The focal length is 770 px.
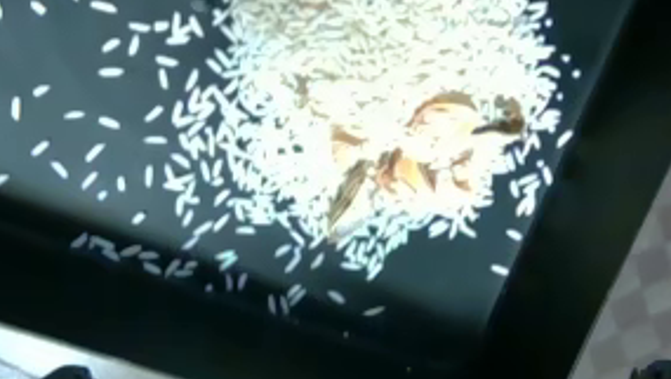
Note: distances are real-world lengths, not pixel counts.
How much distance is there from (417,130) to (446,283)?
0.053 meters

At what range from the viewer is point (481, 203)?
24.5 cm

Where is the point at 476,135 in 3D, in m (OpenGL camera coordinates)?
(0.044, 0.017, -0.236)

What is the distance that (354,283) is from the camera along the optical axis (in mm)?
247

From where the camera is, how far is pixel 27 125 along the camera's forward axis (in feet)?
0.723

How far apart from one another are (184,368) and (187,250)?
0.042 meters

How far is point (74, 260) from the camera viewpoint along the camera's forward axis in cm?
23.0

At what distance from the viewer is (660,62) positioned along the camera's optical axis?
226mm

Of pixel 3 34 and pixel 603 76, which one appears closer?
pixel 3 34

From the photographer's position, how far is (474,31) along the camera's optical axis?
0.229 metres

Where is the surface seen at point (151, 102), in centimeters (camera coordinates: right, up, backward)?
(-5.3, 2.6, -22.3)

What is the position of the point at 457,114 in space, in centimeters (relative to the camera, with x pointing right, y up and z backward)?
(3.8, 2.3, -23.3)

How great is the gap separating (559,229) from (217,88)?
0.380ft

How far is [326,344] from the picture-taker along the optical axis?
9.73 inches

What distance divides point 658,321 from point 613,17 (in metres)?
0.107

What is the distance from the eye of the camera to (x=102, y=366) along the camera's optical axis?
0.801ft

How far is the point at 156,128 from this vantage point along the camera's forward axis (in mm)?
225

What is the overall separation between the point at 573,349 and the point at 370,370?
63mm

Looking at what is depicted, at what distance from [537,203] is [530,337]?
43 mm

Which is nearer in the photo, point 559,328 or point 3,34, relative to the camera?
point 3,34
